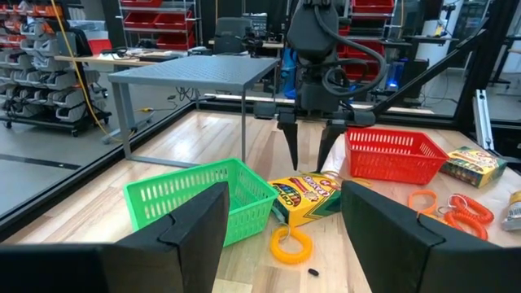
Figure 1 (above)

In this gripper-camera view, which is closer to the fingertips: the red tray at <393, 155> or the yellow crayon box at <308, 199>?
the yellow crayon box
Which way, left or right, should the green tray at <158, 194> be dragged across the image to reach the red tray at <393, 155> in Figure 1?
right
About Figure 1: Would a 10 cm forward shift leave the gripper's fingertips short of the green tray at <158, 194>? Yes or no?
yes
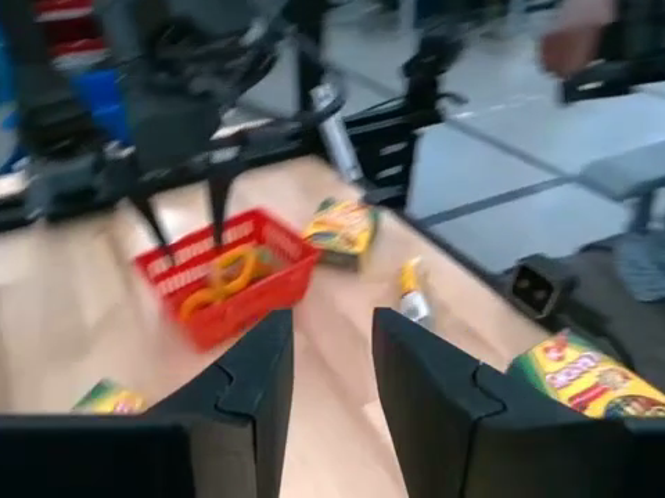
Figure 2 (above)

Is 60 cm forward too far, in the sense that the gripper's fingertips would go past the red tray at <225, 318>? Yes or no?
yes
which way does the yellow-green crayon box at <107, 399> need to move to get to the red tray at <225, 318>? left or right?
right
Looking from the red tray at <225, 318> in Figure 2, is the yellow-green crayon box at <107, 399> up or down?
down
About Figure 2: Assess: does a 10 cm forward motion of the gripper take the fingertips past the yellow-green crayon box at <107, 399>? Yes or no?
no
